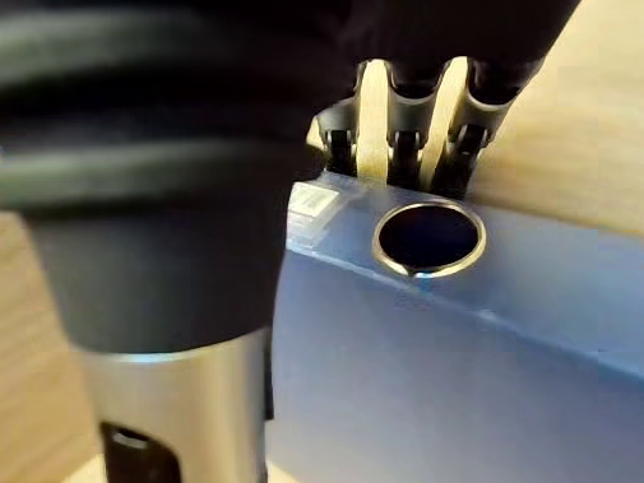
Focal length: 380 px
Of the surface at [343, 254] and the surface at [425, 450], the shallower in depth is the surface at [343, 254].
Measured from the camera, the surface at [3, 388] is two hundred seventy-seven millimetres away.
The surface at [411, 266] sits one hundred two millimetres from the camera.
